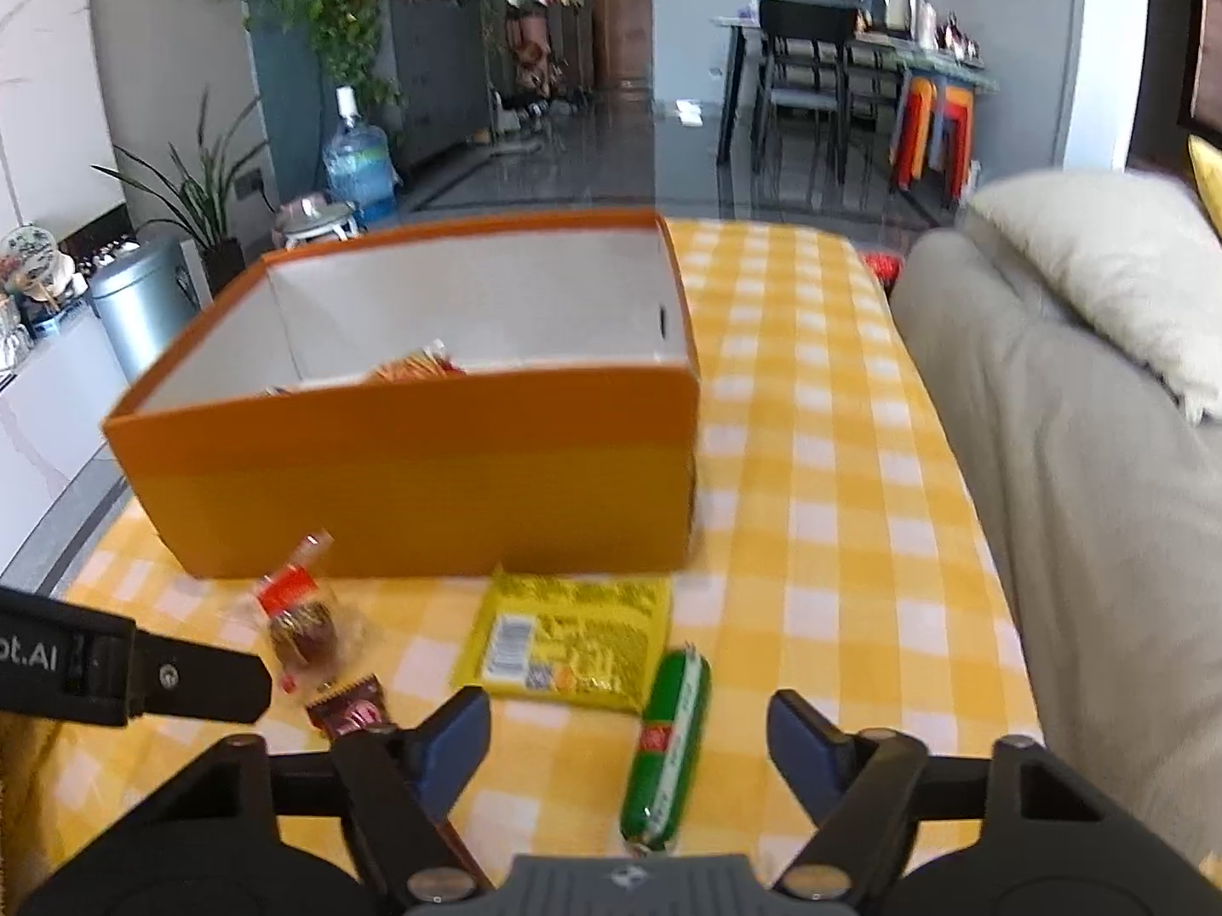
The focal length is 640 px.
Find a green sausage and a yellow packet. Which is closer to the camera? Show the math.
Green sausage: pixel (671, 722), depth: about 23.5 cm
Yellow packet: pixel (586, 642), depth: about 26.9 cm
Comparison: 23.5 < 26.9
Closer to the camera: green sausage
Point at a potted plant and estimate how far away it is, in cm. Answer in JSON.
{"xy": [197, 200], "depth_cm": 133.3}
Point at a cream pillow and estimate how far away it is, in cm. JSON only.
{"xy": [1125, 246], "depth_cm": 46.4}
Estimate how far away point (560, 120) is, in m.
3.610
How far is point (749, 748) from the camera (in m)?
0.244
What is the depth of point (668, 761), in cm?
22.4
